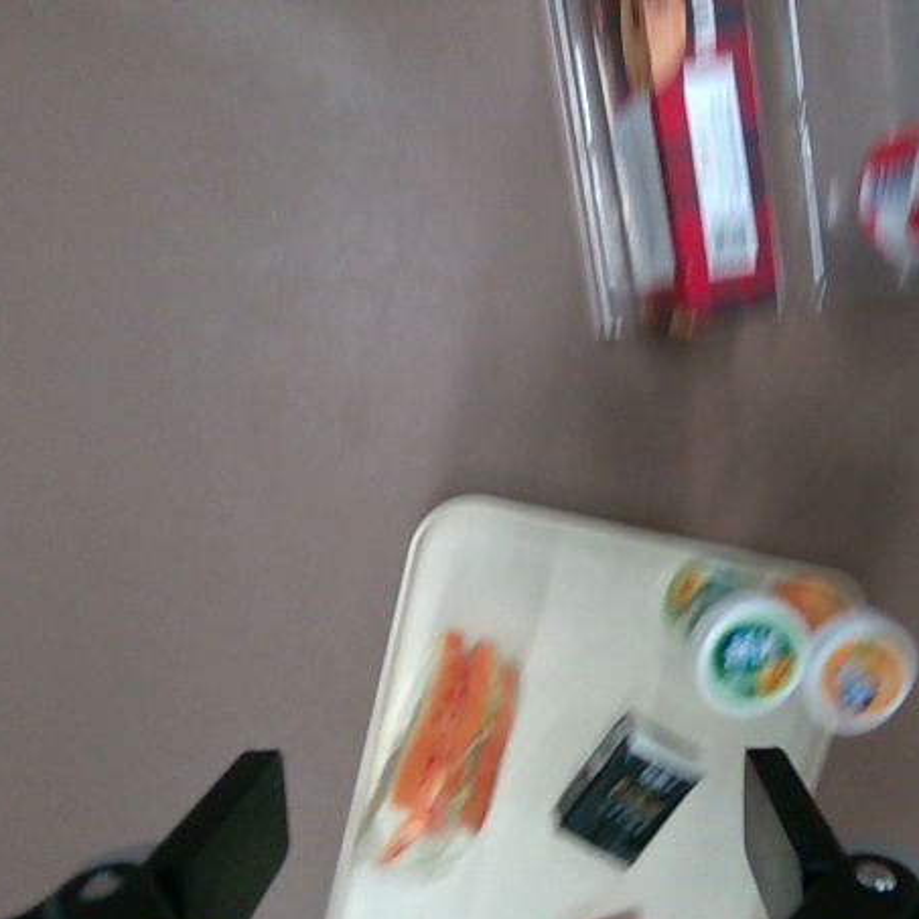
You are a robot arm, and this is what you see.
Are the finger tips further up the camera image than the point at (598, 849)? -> Yes.
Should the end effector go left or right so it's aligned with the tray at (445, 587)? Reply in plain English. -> The tray at (445, 587) lies to the gripper's left.
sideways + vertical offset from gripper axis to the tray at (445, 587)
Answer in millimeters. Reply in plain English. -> The in-plane displacement from the gripper axis to the tray at (445, 587) amounts to 61 millimeters to the left and 37 millimeters down.
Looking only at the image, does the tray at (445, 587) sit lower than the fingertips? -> No.
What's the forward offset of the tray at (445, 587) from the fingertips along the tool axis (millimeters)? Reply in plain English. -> The gripper's remaining advance to be level with the tray at (445, 587) is 274 millimeters.
